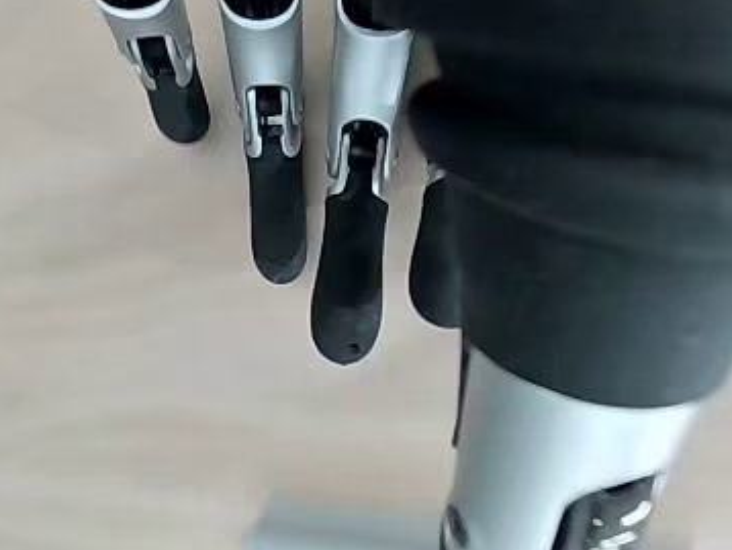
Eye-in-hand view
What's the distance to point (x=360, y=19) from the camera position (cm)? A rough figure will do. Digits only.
13
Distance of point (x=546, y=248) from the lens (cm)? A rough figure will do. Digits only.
6
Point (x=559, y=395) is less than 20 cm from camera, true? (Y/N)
Y
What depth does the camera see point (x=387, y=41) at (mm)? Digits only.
132
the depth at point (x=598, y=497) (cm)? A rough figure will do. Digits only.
8
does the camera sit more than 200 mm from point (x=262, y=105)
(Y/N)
N
